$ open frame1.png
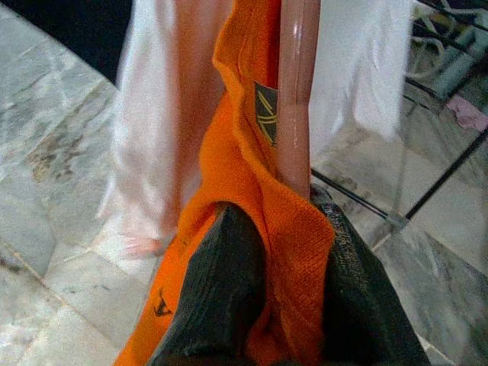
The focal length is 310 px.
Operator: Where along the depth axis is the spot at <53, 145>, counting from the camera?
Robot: 89.0 cm
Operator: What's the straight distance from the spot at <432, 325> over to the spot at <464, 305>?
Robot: 12.6 cm
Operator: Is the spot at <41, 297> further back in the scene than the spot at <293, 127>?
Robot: yes
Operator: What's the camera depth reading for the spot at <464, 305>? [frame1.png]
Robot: 82.8 cm
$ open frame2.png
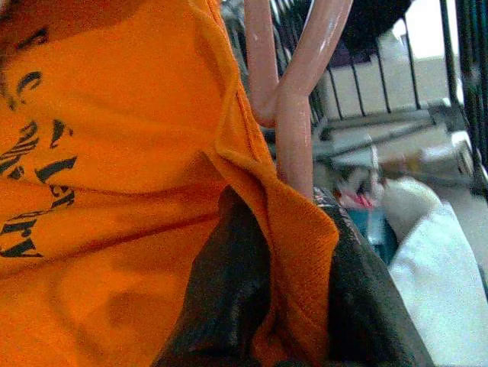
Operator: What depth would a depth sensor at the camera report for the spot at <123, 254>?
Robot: 11.6 cm
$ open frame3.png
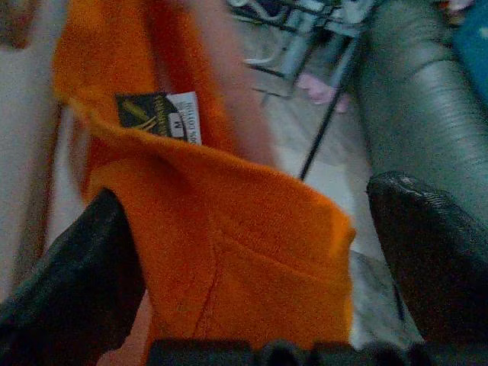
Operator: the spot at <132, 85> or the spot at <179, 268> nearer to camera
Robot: the spot at <179, 268>
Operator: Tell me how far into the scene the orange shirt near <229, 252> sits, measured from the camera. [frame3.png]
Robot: 7.7 cm
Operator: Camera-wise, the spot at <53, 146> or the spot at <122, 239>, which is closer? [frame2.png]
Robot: the spot at <122, 239>
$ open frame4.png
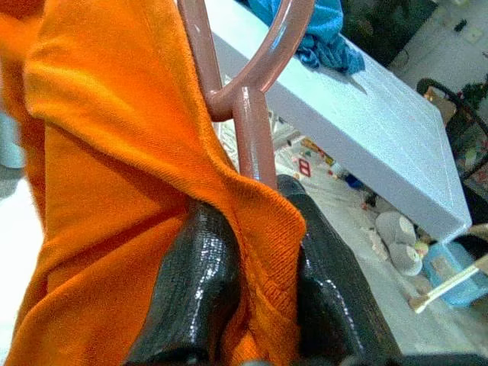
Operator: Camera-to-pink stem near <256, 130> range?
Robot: 7.0 cm
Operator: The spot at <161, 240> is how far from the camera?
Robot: 9.5 cm
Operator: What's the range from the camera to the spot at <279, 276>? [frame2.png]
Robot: 6.1 cm
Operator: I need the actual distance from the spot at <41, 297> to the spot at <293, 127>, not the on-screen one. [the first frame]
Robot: 80.1 cm
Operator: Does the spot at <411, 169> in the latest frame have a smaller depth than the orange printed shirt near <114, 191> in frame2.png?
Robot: no
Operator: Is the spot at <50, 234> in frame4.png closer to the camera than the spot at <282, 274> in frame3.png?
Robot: no
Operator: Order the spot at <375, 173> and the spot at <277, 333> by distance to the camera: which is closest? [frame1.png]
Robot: the spot at <277, 333>
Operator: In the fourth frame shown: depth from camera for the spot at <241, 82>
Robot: 7.6 cm
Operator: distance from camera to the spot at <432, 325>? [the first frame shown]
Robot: 78.5 cm
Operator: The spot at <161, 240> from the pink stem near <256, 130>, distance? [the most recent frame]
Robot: 4.8 cm
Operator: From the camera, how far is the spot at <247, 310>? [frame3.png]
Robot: 7.5 cm
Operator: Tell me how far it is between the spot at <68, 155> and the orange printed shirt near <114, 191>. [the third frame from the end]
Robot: 3.4 cm
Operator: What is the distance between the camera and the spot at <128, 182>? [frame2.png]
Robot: 11.2 cm
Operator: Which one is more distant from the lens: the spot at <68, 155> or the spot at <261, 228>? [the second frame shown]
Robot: the spot at <68, 155>
